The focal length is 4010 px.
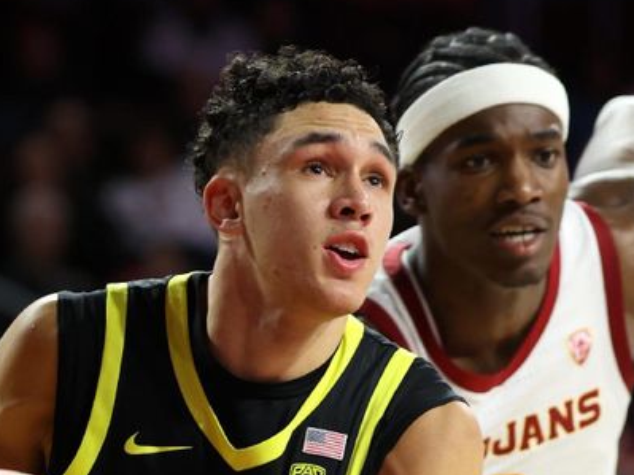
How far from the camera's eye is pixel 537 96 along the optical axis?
25.8 feet

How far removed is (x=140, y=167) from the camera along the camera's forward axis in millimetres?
20468

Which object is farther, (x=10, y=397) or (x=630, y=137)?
(x=630, y=137)

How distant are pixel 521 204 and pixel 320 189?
4.62 feet

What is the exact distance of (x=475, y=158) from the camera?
7.78 meters

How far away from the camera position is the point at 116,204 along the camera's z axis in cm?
2016

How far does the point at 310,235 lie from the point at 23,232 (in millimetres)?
12249

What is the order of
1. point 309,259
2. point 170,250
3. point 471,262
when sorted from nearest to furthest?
point 309,259 → point 471,262 → point 170,250

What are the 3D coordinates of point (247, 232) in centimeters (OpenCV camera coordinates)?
(-11, -1, 641)

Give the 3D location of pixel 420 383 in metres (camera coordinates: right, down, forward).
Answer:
(0.17, 0.24, 6.61)

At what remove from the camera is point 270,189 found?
6297 mm

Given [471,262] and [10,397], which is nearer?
[10,397]

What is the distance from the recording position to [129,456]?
640 centimetres

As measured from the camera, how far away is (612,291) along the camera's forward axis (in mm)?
8130

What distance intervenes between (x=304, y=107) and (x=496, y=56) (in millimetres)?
1660

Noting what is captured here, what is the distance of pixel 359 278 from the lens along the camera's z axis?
621cm

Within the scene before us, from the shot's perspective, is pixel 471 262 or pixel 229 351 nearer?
pixel 229 351

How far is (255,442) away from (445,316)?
5.21ft

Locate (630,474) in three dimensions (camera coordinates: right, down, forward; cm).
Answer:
(140, 106, 1800)

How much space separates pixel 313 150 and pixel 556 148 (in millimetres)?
1631

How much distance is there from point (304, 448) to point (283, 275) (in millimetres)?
323

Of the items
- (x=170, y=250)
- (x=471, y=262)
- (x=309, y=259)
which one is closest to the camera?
(x=309, y=259)

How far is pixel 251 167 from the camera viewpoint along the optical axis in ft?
21.0
